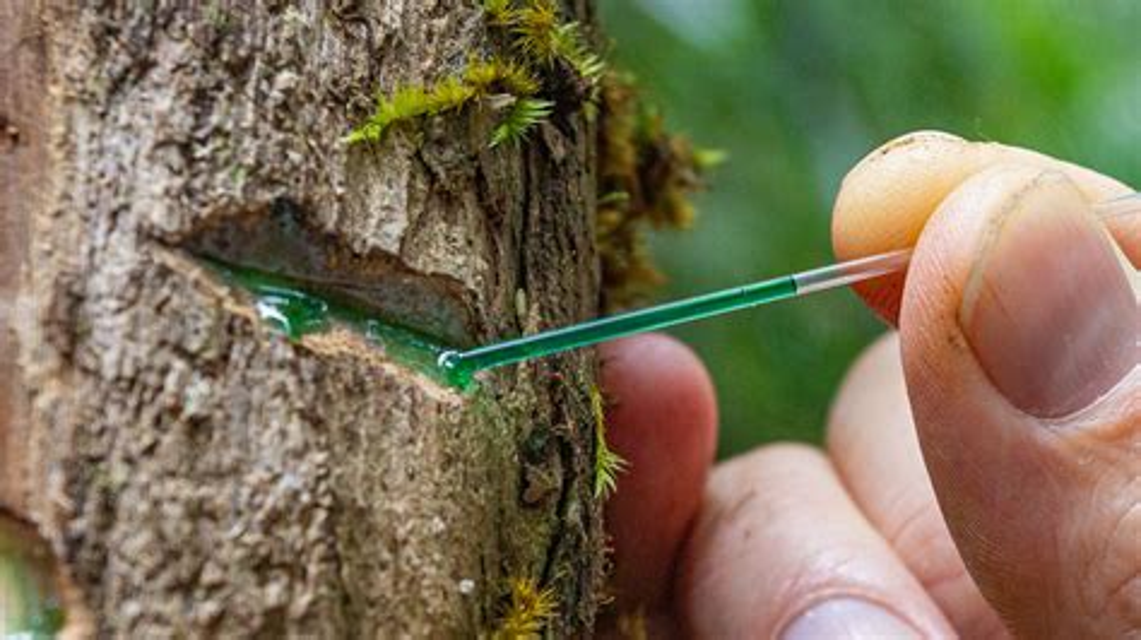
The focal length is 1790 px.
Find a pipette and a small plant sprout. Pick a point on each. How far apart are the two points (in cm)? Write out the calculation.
Pipette: pixel (701, 309), depth ≈ 15.0 cm
Small plant sprout: pixel (602, 451), depth ≈ 14.5 cm
Offset in the image plane ≈ 1.4 cm
Depth offset = 15.0 - 14.5 = 0.5 cm
Total distance = √(offset in the image plane² + depth offset²) = √(1.4² + 0.5²) = 1.5 cm
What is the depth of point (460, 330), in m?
0.135
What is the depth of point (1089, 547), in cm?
14.3
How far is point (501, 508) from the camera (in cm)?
13.3
